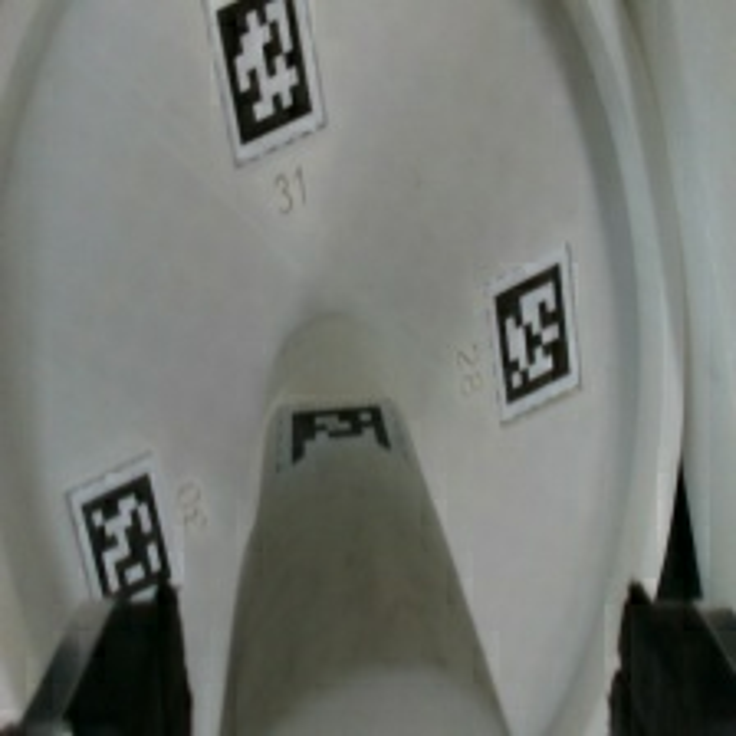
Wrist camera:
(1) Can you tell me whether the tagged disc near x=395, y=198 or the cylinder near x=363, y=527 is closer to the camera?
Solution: The cylinder
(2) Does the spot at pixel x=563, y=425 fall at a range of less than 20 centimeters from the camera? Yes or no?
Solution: Yes
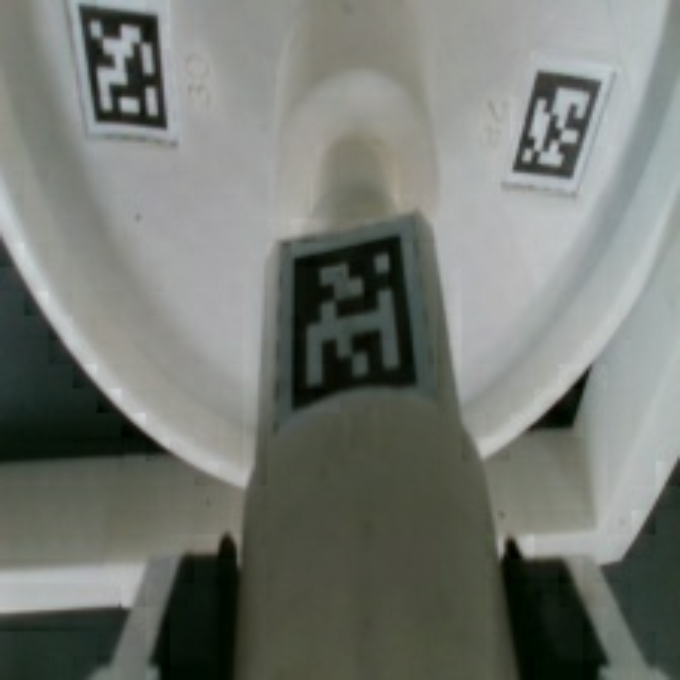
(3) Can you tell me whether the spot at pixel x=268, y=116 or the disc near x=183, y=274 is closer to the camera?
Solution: The spot at pixel x=268, y=116
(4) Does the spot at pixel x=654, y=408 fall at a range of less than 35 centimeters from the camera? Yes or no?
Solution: Yes
